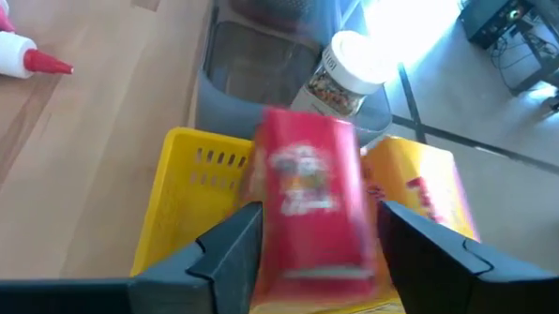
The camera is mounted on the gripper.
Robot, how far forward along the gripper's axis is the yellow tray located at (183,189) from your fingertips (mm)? 95 mm
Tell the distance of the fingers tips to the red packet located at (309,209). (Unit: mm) 9 mm
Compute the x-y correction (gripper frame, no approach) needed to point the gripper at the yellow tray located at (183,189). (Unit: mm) 90 mm left; 35 mm down
